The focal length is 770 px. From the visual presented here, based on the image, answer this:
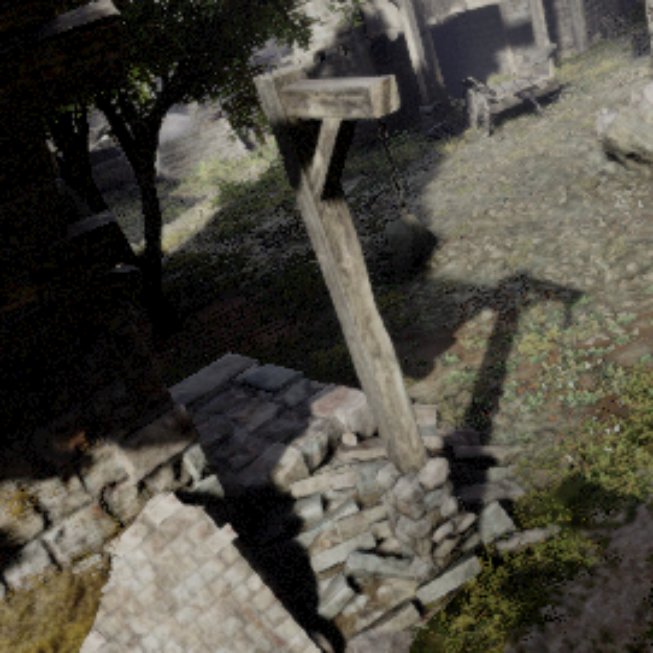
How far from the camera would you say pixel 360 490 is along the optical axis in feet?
26.7

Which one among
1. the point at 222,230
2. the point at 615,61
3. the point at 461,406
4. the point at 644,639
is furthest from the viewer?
the point at 222,230

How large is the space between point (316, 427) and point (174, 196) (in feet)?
87.4

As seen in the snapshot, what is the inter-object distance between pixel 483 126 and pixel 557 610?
17.0 m

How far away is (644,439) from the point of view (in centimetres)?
788

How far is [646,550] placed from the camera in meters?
6.51

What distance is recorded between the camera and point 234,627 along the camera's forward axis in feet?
22.7

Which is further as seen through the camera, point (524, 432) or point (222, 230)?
point (222, 230)

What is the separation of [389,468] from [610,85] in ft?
53.0

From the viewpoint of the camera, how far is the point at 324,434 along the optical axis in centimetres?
893

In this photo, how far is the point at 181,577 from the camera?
7021 mm

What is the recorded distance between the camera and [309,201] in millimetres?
6174

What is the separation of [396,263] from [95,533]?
8865mm

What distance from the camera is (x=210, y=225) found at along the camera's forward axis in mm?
24781

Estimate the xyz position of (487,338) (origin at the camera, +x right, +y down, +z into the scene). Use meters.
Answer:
(2.40, 0.22, 11.19)

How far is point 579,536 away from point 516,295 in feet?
18.2

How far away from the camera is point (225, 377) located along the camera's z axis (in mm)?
11211

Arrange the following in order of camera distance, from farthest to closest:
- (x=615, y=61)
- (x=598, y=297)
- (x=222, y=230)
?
(x=222, y=230) > (x=615, y=61) > (x=598, y=297)

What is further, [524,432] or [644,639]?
[524,432]

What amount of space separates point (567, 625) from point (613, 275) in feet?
21.0

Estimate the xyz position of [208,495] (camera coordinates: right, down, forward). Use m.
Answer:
(-1.12, 1.68, 7.56)

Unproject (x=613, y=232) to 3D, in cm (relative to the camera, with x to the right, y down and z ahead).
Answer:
(469, -148, 1237)

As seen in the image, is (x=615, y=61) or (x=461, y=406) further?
(x=615, y=61)
